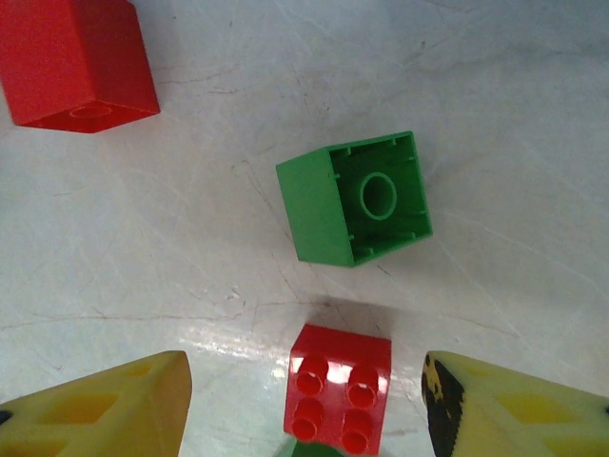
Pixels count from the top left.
I'm wondering whether the green lego located at column 354, row 195 is less wide than 2 cm.
no
